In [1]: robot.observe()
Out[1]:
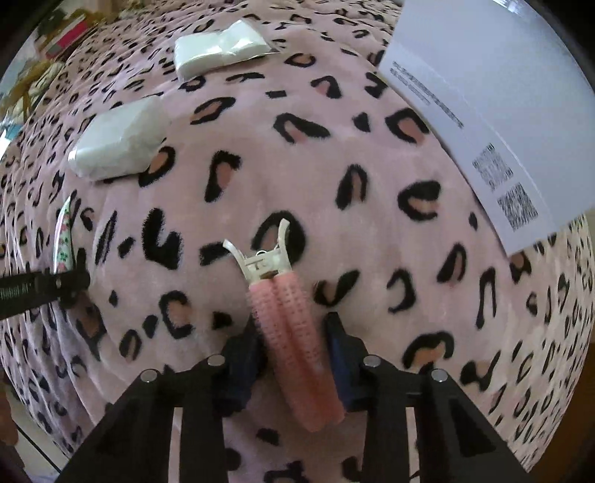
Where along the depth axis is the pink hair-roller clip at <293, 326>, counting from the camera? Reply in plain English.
The image puts the pink hair-roller clip at <293, 326> at a depth of 10.5 cm.

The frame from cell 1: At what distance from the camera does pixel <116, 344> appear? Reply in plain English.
Judging by eye, pixel <116, 344> is 12.3 cm from the camera.

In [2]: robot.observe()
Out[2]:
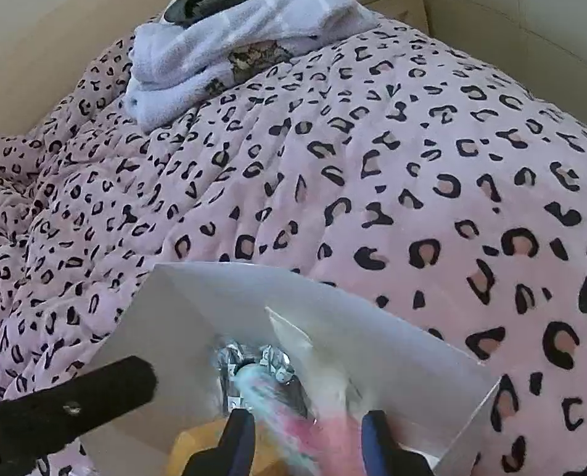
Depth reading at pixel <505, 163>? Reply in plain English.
Along the camera's viewing axis, pixel <505, 163> is 37.0 cm out.

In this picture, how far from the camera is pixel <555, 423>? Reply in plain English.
Pixel <555, 423> sits 20.6 cm from the camera.

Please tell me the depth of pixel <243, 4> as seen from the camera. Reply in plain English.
In this image, the depth of pixel <243, 4> is roughly 63.7 cm.

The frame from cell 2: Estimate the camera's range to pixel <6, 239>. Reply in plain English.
From the lens, pixel <6, 239> is about 70.6 cm away.

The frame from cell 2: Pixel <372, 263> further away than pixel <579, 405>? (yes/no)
Yes

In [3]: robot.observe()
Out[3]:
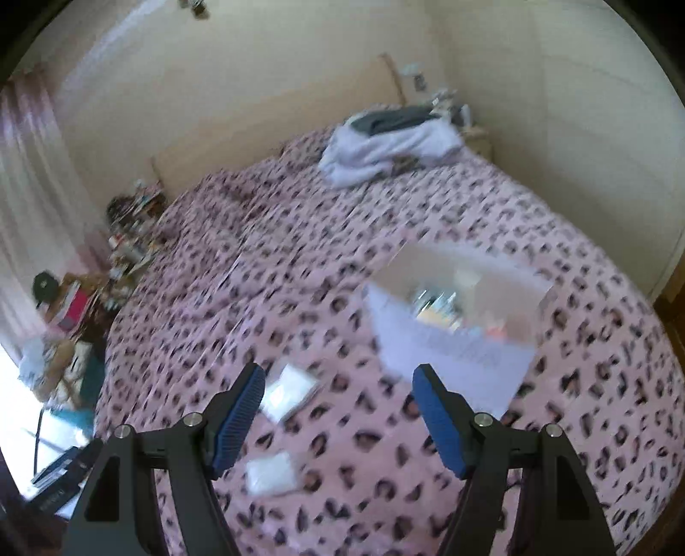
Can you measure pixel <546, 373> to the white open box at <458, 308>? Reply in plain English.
The estimated distance from the white open box at <458, 308> to pixel <546, 373> is 18.4 cm.

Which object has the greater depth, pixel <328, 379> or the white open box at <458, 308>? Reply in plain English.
Of the two, pixel <328, 379> and the white open box at <458, 308>, the farther is pixel <328, 379>.

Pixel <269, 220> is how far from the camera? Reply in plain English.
Pixel <269, 220> lies at roughly 81.9 cm from the camera.

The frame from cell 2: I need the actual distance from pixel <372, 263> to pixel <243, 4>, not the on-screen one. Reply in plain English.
Pixel <372, 263> and pixel <243, 4> sit about 59.2 cm from each other.

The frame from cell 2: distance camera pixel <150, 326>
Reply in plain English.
The z-distance from the camera to pixel <150, 326> is 21.2 cm.

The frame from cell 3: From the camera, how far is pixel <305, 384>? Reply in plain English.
From where the picture was taken, pixel <305, 384> is about 40.2 cm away.

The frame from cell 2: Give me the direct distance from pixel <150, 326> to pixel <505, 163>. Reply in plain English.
The estimated distance from pixel <505, 163> to pixel <150, 326> is 38.2 cm.

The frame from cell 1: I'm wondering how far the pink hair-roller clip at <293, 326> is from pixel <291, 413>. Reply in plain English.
The distance from pixel <291, 413> to the pink hair-roller clip at <293, 326> is 5.9 cm.

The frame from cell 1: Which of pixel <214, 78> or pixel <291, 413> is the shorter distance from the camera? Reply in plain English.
When pixel <214, 78> and pixel <291, 413> are compared by distance to the camera, the closer is pixel <291, 413>.

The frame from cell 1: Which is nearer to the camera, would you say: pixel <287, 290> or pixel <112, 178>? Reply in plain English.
Of pixel <287, 290> and pixel <112, 178>, the camera is closer to pixel <287, 290>.

